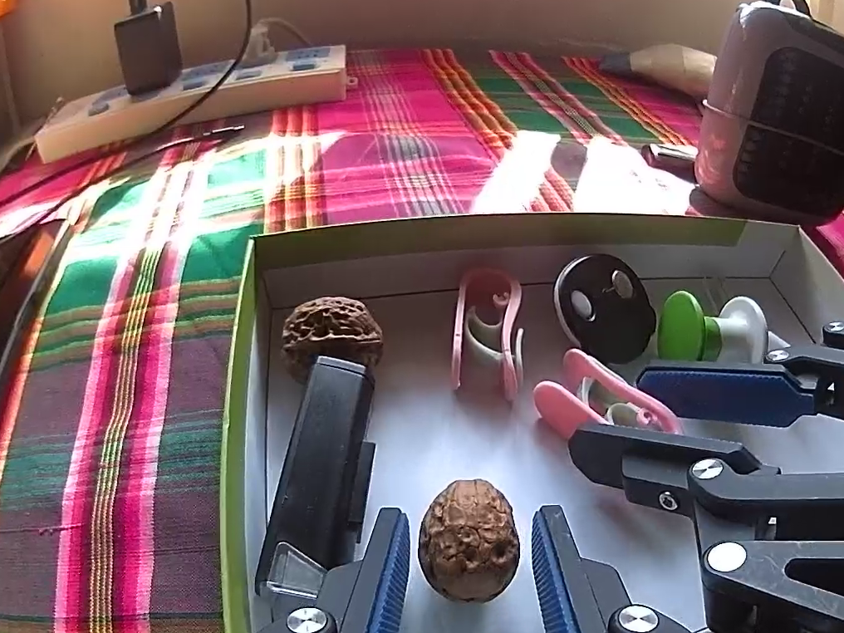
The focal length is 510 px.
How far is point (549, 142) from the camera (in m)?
0.287
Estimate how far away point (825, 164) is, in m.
0.226
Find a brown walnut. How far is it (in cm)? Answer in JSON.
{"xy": [467, 533], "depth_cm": 10.8}
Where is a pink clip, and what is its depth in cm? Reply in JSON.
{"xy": [563, 406], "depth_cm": 15.2}
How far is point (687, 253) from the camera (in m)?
0.204
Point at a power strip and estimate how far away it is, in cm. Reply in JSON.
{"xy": [301, 76], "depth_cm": 29.0}
